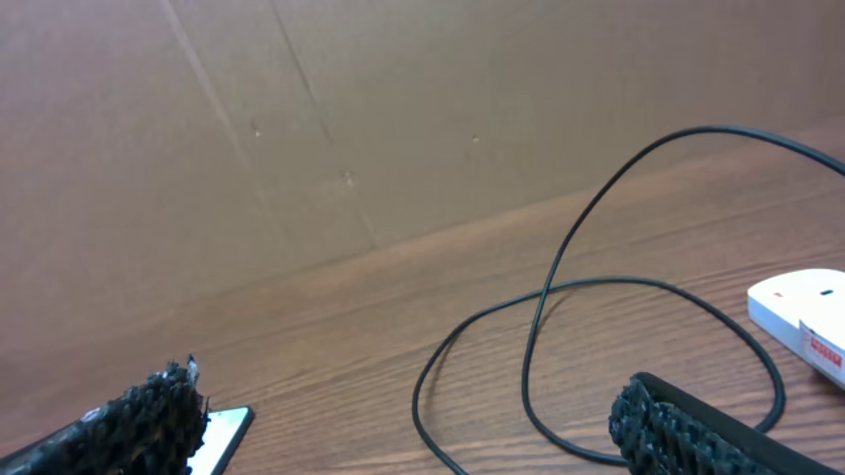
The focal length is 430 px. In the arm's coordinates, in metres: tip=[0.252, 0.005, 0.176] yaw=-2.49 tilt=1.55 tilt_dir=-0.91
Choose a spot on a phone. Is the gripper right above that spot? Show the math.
Phone: at (230, 421)
Going straight down, the gripper lands: below the image
Offset right in the image: about -0.256 m
Offset up in the image: about 0.215 m
Image right, in the arm's axes = (cos(yaw), sin(yaw)) = (cos(-2.49), sin(-2.49)) = (-0.795, -0.606)
Image up, in the arm's axes = (-sin(yaw), cos(yaw)) = (0.606, -0.795)
Move = offset right * image right + offset up * image up = -0.256 * (-0.795, -0.606) + 0.215 * (0.606, -0.795) = (0.334, -0.016) m
New position = tip + move = (0.252, 0.005) + (0.334, -0.016) = (0.586, -0.011) m
Length of the move = sqrt(0.334^2 + (-0.016)^2) = 0.334 m
Lined up (within 0.02 m)? 0.334 >= 0.02, so no
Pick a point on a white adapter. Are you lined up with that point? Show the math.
White adapter: at (796, 301)
Going straight down, the gripper lands: below the image
Offset right in the image: about 0.205 m
Offset up in the image: about 0.165 m
Image right, in the arm's axes = (cos(yaw), sin(yaw)) = (cos(-2.49), sin(-2.49)) = (-0.795, -0.606)
Image up, in the arm's axes = (-sin(yaw), cos(yaw)) = (0.606, -0.795)
Move = offset right * image right + offset up * image up = 0.205 * (-0.795, -0.606) + 0.165 * (0.606, -0.795) = (-0.063, -0.255) m
New position = tip + move = (0.252, 0.005) + (-0.063, -0.255) = (0.189, -0.250) m
Length of the move = sqrt((-0.063)^2 + (-0.255)^2) = 0.263 m
Lined up (within 0.02 m)? 0.263 >= 0.02, so no
